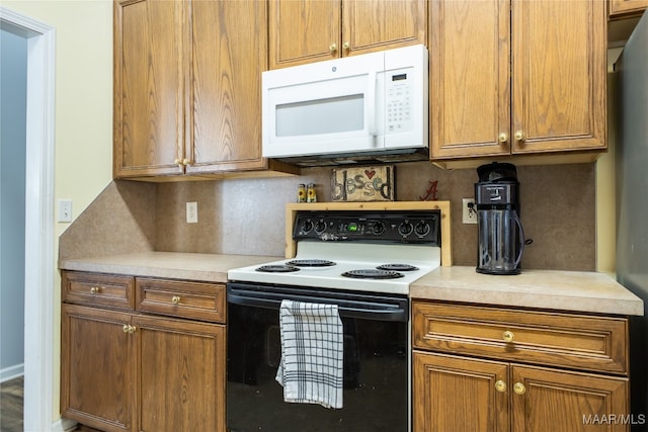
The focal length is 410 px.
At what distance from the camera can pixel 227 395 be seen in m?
1.67

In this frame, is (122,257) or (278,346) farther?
(122,257)

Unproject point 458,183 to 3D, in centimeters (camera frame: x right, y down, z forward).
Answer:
(62, -15, 189)

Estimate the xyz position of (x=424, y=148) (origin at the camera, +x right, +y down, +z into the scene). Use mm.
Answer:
(421, -283, 1718)

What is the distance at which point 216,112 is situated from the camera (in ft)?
6.80

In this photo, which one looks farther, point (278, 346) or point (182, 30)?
point (182, 30)

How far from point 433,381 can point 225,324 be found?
0.85 meters

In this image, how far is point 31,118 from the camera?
6.81 ft

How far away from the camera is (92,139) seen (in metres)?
2.29

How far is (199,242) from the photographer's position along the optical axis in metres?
2.53

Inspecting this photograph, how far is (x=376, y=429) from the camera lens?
1378 millimetres

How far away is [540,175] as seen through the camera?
1753 millimetres

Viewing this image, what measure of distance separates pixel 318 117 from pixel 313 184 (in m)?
0.48

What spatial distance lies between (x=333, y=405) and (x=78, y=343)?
1.43m

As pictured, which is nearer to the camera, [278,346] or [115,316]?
[278,346]

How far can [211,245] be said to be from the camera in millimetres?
2490

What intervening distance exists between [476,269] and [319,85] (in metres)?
1.02

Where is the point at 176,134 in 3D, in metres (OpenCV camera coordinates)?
(-0.78, -0.44, 2.18)

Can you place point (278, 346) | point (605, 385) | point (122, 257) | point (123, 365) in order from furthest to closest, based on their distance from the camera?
point (122, 257)
point (123, 365)
point (278, 346)
point (605, 385)

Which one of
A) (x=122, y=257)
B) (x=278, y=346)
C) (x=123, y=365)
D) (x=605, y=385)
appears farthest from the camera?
(x=122, y=257)

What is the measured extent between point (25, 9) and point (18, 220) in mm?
1652

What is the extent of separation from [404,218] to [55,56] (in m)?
1.94

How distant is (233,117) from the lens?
2.02m
